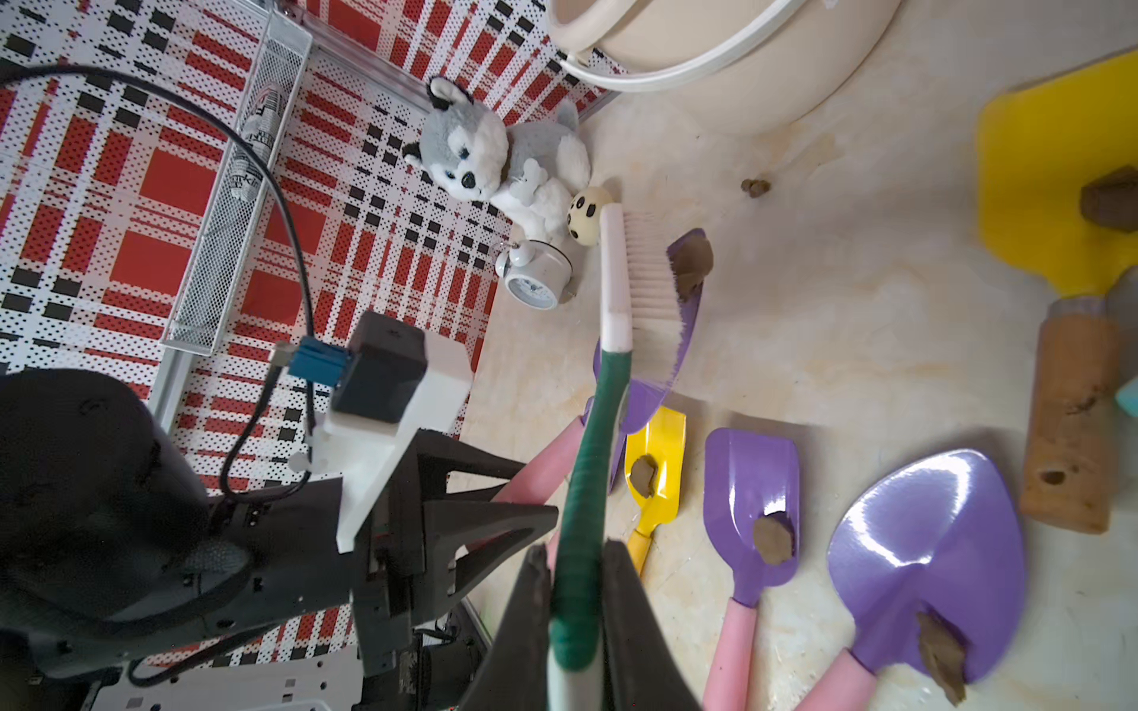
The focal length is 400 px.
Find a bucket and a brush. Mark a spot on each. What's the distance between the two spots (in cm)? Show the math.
Bucket: pixel (748, 63), depth ≈ 26.3 cm
Brush: pixel (642, 324), depth ≈ 13.8 cm
Offset in the image plane ≈ 19.2 cm
Depth offset = 26.3 − 13.8 = 12.5 cm
Straight-line distance = √(offset in the image plane² + depth offset²) = √(19.2² + 12.5²) = 22.9 cm
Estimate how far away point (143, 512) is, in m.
0.133
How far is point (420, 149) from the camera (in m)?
0.503
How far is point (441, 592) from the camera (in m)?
0.201
